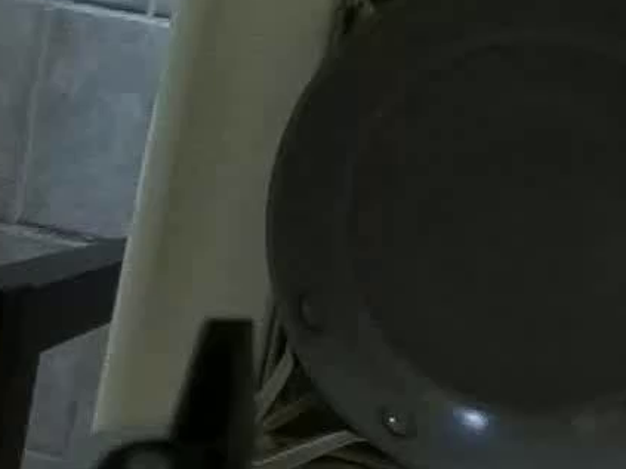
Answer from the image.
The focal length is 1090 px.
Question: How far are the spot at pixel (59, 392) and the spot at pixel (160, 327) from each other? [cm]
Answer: Roughly 91.6 cm in a straight line.

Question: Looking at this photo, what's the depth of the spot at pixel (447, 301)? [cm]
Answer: The spot at pixel (447, 301) sits about 46.0 cm away.

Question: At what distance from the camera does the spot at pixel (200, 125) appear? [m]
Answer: Maybe 0.509 m.

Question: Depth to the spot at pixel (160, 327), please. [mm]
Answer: That's 519 mm.

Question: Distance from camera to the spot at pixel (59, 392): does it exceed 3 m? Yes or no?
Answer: no

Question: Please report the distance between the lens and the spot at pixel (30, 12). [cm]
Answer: I'd estimate 140.9 cm.

